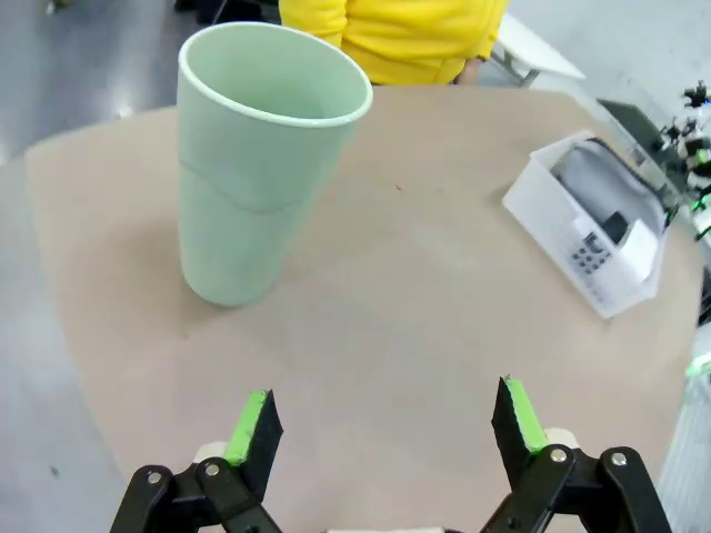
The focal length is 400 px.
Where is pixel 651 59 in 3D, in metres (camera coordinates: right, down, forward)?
(2.381, -1.716, 2.265)

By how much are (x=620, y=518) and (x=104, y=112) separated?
213.4 centimetres

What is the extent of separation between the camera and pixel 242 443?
0.10 m

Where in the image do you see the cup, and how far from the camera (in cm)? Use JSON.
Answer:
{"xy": [262, 167], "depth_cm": 15.3}

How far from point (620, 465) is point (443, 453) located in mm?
199

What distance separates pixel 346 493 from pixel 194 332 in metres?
0.14

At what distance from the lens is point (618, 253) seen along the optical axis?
0.37 metres

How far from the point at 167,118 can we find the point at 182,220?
196mm

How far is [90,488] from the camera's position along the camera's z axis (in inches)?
7.23

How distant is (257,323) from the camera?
0.27 m

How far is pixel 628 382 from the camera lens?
380 mm

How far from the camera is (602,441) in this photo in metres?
0.32

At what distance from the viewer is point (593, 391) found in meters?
0.35

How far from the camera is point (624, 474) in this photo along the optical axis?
0.246ft

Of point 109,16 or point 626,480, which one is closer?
point 626,480

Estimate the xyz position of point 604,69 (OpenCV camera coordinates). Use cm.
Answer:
(210.3, -171.5, 262.4)

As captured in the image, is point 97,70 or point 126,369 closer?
point 126,369

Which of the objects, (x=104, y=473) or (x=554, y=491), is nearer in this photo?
(x=554, y=491)
